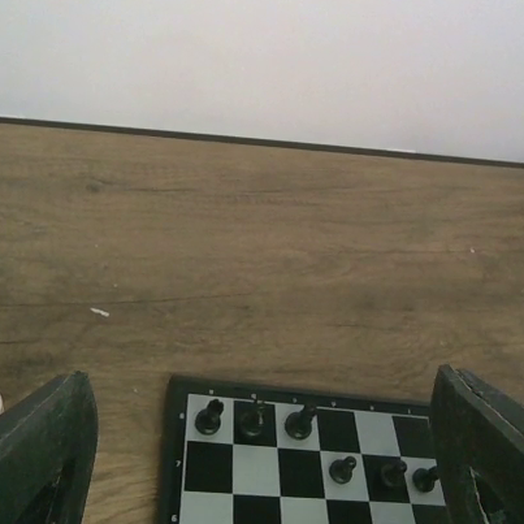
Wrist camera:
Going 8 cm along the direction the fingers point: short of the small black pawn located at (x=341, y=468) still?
yes
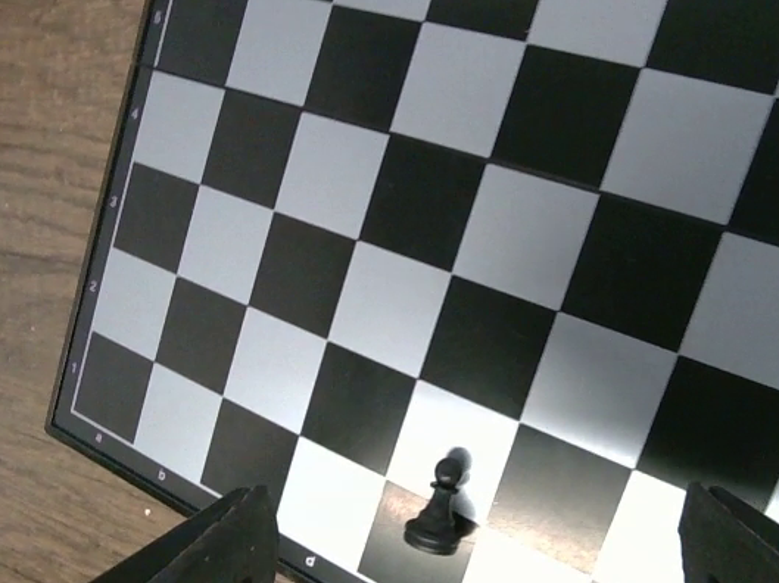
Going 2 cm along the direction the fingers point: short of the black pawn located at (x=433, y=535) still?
yes
